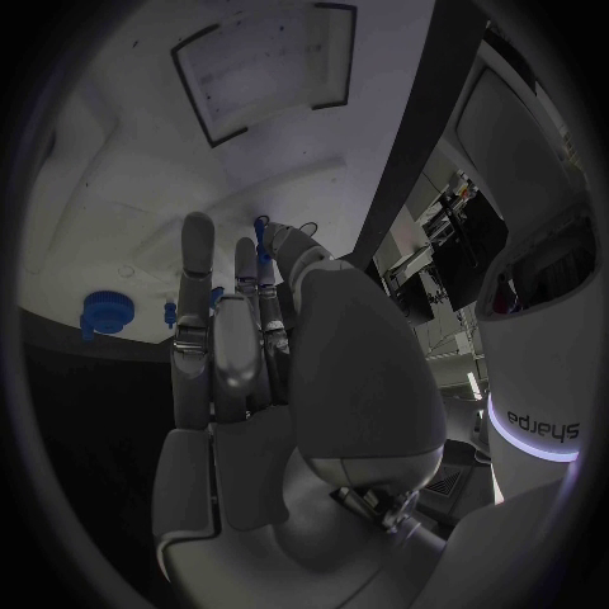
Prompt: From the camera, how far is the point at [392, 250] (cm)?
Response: Approximately 125.7 cm.

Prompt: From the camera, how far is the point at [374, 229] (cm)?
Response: Approximately 23.1 cm.

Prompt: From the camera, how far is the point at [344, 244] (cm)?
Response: Approximately 22.9 cm.

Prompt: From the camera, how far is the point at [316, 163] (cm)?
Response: Approximately 10.4 cm.

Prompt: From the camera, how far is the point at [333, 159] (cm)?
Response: Approximately 10.5 cm.

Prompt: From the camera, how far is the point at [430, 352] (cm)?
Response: Approximately 310.7 cm.

